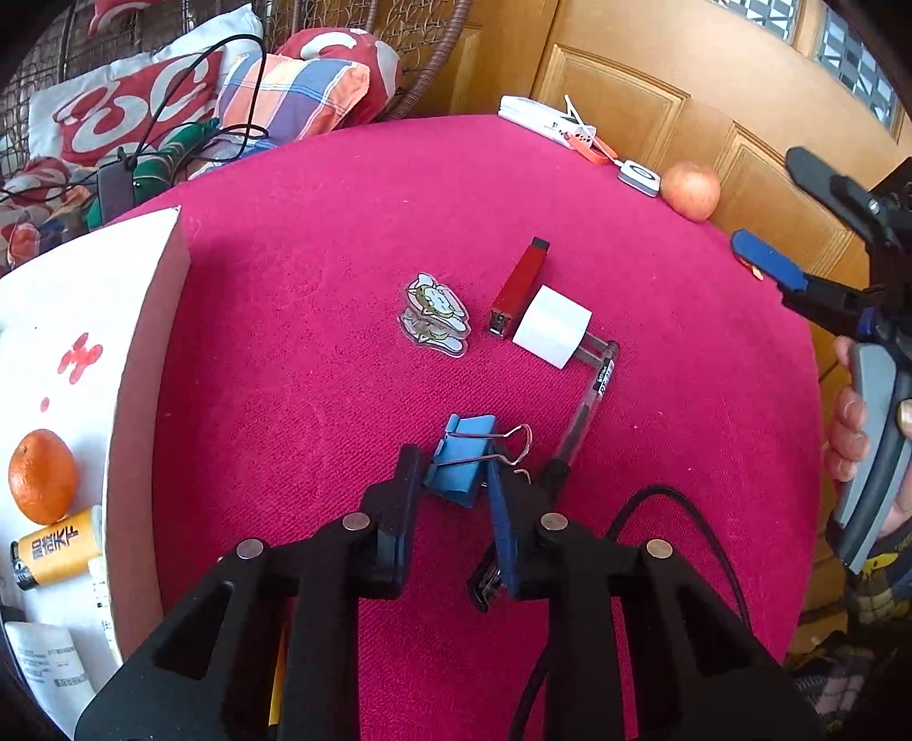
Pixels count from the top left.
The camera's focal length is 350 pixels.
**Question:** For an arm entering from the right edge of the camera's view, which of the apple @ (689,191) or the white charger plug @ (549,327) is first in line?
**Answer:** The apple

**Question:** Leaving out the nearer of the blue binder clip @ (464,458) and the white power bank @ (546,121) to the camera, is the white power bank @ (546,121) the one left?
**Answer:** Yes

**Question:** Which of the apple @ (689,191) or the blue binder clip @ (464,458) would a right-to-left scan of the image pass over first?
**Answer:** The apple

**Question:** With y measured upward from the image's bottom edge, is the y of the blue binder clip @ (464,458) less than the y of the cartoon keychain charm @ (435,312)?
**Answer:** Yes

